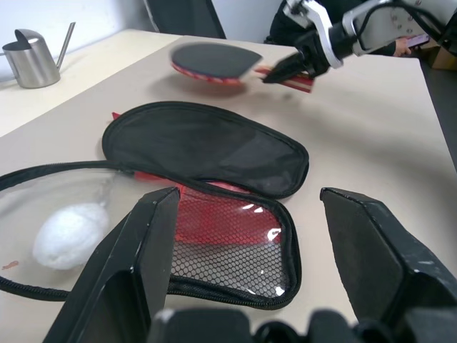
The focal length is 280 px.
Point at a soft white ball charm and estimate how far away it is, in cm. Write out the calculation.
Location: (70, 235)
Edges: (48, 266), (92, 203)
Apparent size = sqrt((92 - 48)^2 + (266 - 203)^2) = 77 px
Real size ≈ 5.8 cm
Distance = focal length * real size / apparent size = 280 * 5.8 / 77 = 21.1 cm
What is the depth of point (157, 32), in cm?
82.7
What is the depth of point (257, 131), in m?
0.382
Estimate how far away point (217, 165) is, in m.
0.324
